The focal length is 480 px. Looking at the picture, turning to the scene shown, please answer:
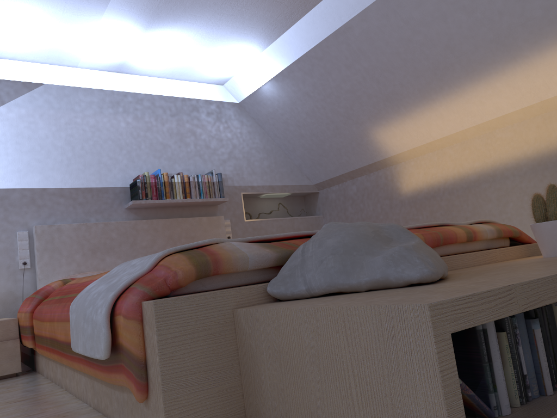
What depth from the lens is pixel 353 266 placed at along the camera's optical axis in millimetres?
1276

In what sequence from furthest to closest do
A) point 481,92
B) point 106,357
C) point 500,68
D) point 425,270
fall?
point 481,92
point 500,68
point 106,357
point 425,270

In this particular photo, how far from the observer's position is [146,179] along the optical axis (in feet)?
13.8

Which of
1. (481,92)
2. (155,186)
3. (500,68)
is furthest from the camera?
(155,186)

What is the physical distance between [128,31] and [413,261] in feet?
10.9

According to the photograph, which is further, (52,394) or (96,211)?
(96,211)

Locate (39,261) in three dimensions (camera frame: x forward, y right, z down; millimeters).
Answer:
(3691, -1825, 402)

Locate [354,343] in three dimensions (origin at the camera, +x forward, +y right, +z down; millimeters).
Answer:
(895, 142, 249)

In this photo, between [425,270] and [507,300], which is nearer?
[507,300]

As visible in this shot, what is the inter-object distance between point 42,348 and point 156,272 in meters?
1.49

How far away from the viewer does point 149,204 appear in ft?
13.8

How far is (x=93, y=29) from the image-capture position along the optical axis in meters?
3.66

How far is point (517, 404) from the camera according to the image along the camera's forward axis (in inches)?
37.9

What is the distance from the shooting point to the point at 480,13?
3.14 meters

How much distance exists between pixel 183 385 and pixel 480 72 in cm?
315

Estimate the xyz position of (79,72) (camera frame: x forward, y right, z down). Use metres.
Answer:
(4.23, -1.75, -1.19)

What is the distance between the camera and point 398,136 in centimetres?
428

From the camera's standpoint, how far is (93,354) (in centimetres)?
136

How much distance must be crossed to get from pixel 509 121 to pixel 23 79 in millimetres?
3857

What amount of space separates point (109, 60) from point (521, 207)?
3549 mm

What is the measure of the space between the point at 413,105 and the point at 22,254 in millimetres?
3309

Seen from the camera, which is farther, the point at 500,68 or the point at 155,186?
the point at 155,186

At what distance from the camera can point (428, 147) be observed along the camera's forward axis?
4.19 metres
